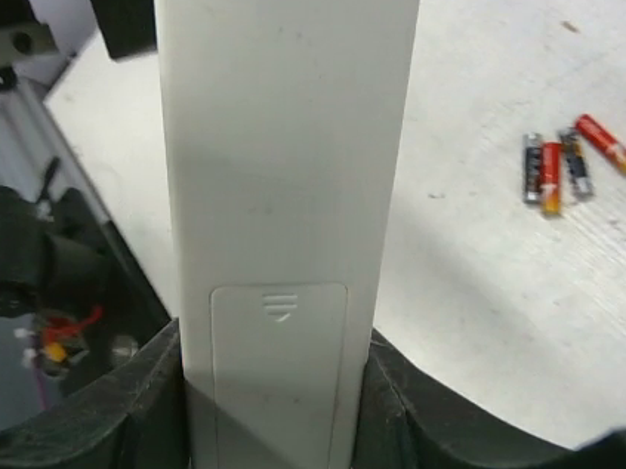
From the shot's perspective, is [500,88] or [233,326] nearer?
[233,326]

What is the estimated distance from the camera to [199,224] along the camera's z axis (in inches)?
3.48

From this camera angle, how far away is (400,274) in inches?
15.19

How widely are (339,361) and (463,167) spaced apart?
29.7cm

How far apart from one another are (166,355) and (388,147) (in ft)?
0.196

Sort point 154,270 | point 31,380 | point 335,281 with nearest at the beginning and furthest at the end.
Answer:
point 335,281, point 154,270, point 31,380

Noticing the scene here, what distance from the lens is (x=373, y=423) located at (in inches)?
4.34

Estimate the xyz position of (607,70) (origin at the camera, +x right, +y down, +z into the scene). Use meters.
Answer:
(0.173, -0.097, 0.355)

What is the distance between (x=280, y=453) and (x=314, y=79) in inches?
2.97

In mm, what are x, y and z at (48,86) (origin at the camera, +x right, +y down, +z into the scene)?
(-308, -172, 667)

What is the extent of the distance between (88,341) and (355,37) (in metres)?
0.486

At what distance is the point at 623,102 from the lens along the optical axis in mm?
346

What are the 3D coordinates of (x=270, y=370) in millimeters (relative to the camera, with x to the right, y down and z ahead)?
(-8, 25, 106)

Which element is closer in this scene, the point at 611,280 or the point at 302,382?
the point at 302,382

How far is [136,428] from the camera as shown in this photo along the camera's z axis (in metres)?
0.085

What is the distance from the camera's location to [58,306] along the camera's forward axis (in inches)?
18.72

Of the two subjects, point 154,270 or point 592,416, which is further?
point 154,270

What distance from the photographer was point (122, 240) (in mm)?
523

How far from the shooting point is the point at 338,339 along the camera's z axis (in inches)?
4.14

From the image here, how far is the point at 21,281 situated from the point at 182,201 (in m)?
0.372

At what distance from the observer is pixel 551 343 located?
1.090 ft

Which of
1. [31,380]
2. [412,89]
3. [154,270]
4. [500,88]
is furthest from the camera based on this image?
[31,380]
